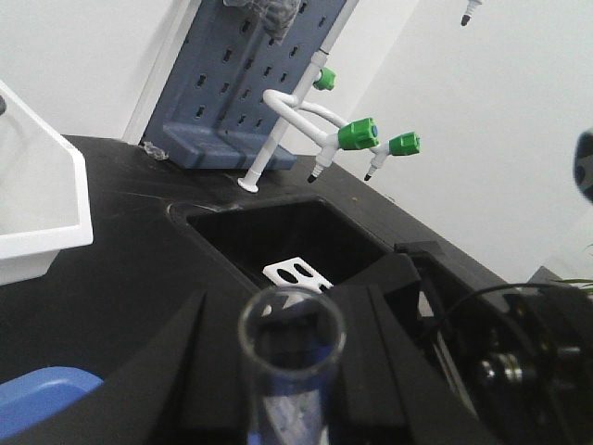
Could you estimate how far the test tube seen at x=288, y=398 is from the camera (inches)? Roughly is fine.
3in
Relative to the camera, is the blue pegboard seen at x=233, y=84 nearer than the spot at x=58, y=171?
nope
Say which is more distant from the camera: the spot at x=504, y=100 or the black basin seen at x=278, y=227.
the spot at x=504, y=100
Guess how far the spot at x=145, y=342 is from the lens. In inches, please. Roughly is fine.
16in
